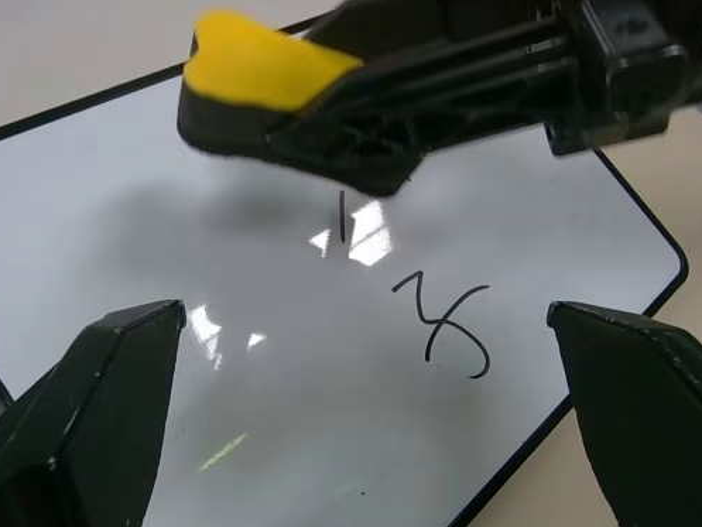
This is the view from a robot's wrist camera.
Query: How far apart are the spot at (456, 6) and the spot at (264, 503) in real space, point to point? In cm, please. Roughly is fine.
Result: about 15 cm
Query: What's the camera depth reading for the spot at (472, 300)? In cm, please. Roughly is fine.
Result: about 22 cm
Query: depth from camera for the spot at (100, 192)
In cm, please. Roughly is fine.
Result: about 18 cm
Query: Depth check: which is nearer the camera, the spot at (264, 503) or the spot at (579, 247)?
Result: the spot at (264, 503)
Query: depth from camera for the spot at (456, 6)
In cm, please. Roughly is fine.
Result: about 15 cm
Query: Checking: how far is the spot at (100, 192) from the spot at (579, 247)? In cm, please. Roughly is fine.
Result: about 20 cm
Query: How far is the spot at (472, 300) to the spot at (43, 475)? In cm, please. Roughly is fine.
Result: about 18 cm
